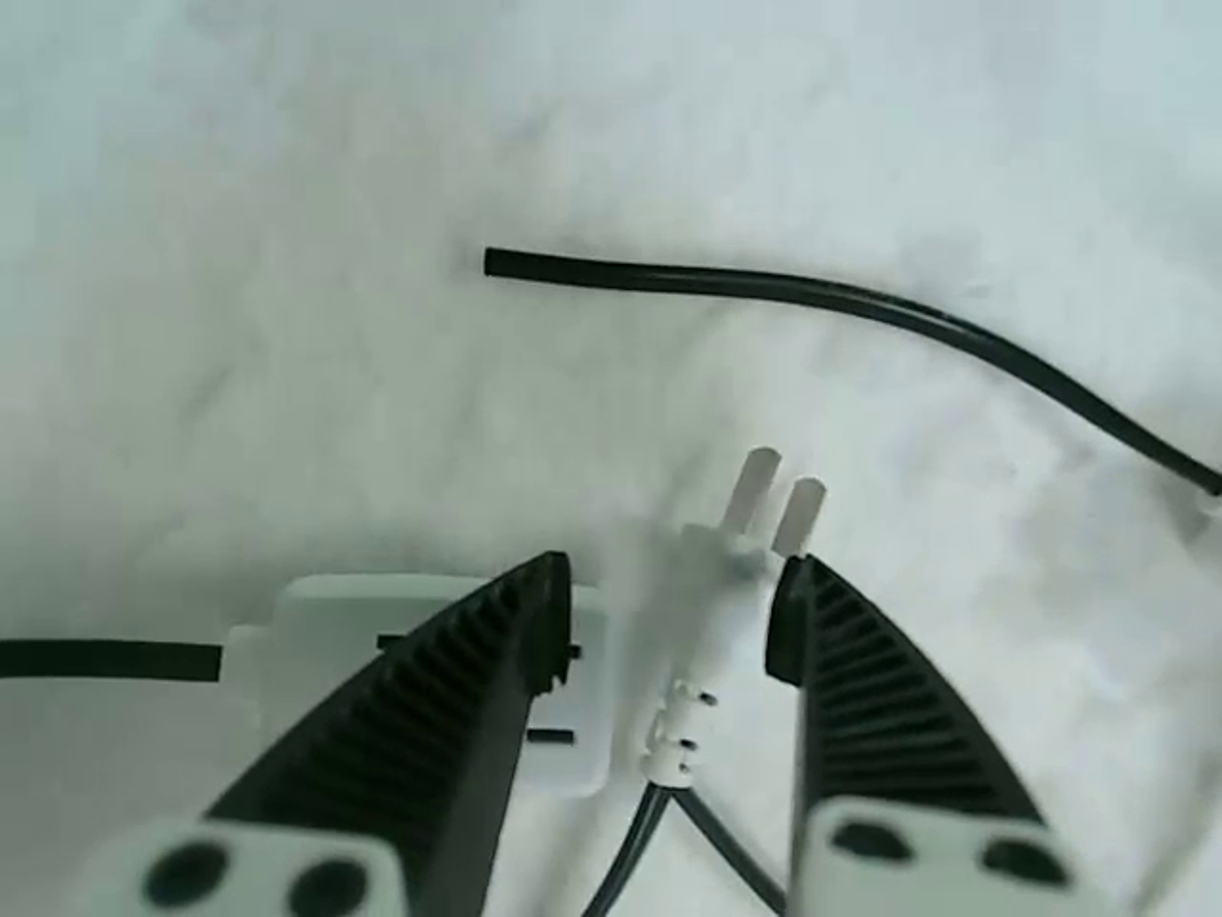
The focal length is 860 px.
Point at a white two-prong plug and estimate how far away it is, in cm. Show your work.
Position in the image: (718, 591)
Edges: (649, 778), (778, 453)
Span in the image = √((778 − 649)² + (778 − 453)²) = 350 px
Real span ≈ 6.1 cm
Depth = focal length × real span / span in the image = 860 × 6.1 / 350 = 15.0 cm
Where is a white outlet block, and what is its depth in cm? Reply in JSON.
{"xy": [329, 625], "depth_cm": 14.4}
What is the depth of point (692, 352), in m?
0.154
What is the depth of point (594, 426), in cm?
15.3
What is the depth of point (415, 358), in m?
0.150
